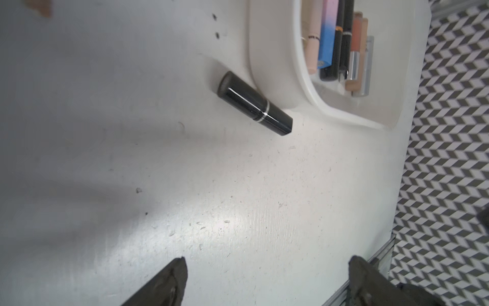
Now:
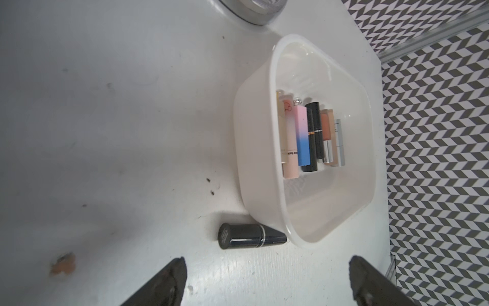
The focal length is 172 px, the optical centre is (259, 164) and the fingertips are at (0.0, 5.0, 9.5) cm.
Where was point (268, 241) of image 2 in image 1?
[270, 120]
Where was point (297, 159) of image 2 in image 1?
[318, 47]
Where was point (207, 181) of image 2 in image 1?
[213, 18]
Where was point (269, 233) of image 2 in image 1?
[273, 111]
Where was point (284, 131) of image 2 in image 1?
[308, 6]
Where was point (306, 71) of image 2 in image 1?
out of view
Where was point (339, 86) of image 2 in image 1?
out of view
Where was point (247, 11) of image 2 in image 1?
out of view
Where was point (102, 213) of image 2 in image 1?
out of view
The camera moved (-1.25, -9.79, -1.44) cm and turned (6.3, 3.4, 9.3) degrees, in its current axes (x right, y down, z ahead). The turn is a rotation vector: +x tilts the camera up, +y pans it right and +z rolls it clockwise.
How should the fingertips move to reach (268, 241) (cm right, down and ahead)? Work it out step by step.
Same point in image 1: (270, 120)
Lens distortion: small
Corrected for the turn = (270, 120) rotated by (-6.3, -3.4, -9.3) degrees = (254, 139)
Disparity in y = 139 - 241 = -102 px
Pixels from centre = 139 - 164 = -25 px
Depth = (focal length * move down - pixels from centre * move ahead) / disparity = (172 * (-9.79) - (-25) * (-1.44)) / (-102) = (-1683.88 - 36) / (-102) = -1719.88 / (-102) = 16.9 cm
Right of the camera ≈ 0.9 cm
Down from the camera ≈ 7.1 cm
Offset = (right, down, depth) - fingertips = (0.9, 7.1, 16.9) - (0.0, 5.0, 9.5) = (0.9, 2.1, 7.4) cm
If I closed now, would that point be between the fingertips? no
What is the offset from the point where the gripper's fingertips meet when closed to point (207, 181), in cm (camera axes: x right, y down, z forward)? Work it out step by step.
Same point in image 1: (213, 18)
Lens distortion: small
Corrected for the turn = (213, 18) rotated by (-6.3, -3.4, -9.3) degrees = (186, 55)
Disparity in y = 55 - 181 = -126 px
Pixels from centre = 55 - 164 = -109 px
Depth = (focal length * move down - pixels from centre * move ahead) / disparity = (172 * (-9.79) - (-109) * (-1.44)) / (-126) = (-1683.88 - 156.96) / (-126) = -1840.84 / (-126) = 14.6 cm
Right of the camera = (x - centre x) * depth / focal length = (207 - 259) * 14.6 / 172 = -4.4 cm
Down from the camera = (y - centre y) * depth / focal length = (181 - 164) * 14.6 / 172 = 1.4 cm
Offset = (right, down, depth) - fingertips = (-4.4, 1.4, 14.6) - (0.0, 5.0, 9.5) = (-4.4, -3.6, 5.1) cm
If I closed now, would that point be between the fingertips? no
